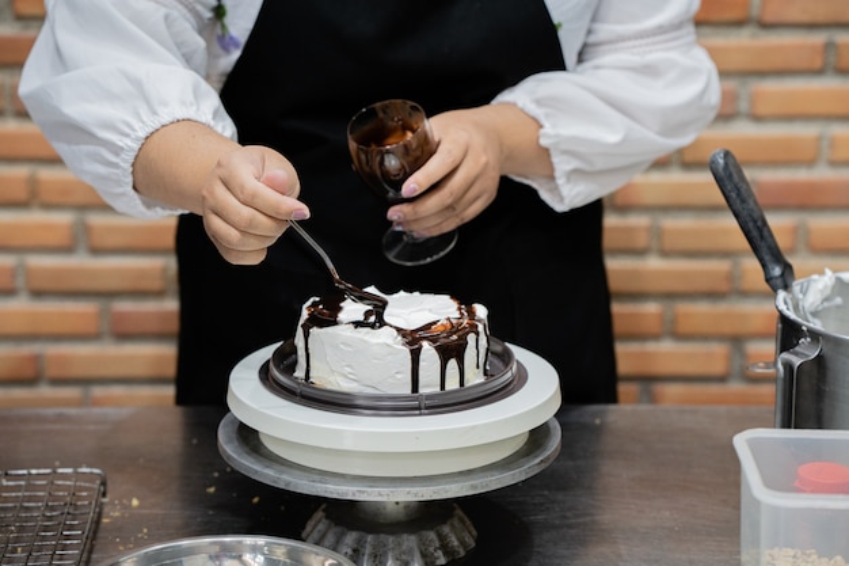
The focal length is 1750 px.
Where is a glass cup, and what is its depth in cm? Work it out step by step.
Location: (393, 164)
Opposite edges: (380, 102), (419, 263)
Size in the image = sqrt((419 - 380)**2 + (263 - 102)**2) = 166 px
Actual size ~ 15.2 cm
Depth = focal length * actual size / size in the image = 1750 * 15.2 / 166 = 160.2 cm
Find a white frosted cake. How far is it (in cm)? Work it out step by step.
Location: (392, 344)
Opposite edges: (296, 345), (487, 342)
Size in the image = sqrt((487 - 296)**2 + (345 - 342)**2) = 191 px
Actual size ~ 15.4 cm
Depth = focal length * actual size / size in the image = 1750 * 15.4 / 191 = 141.1 cm
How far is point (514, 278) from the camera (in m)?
1.828
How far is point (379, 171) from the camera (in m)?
1.587
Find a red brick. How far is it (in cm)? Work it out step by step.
Location: (95, 276)
Opposite edges: (26, 276), (166, 276)
Size in the image = 166 - 26 = 140 px
Actual size ~ 18.5 cm
Depth = focal length * actual size / size in the image = 1750 * 18.5 / 140 = 231.2 cm
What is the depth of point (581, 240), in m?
1.864
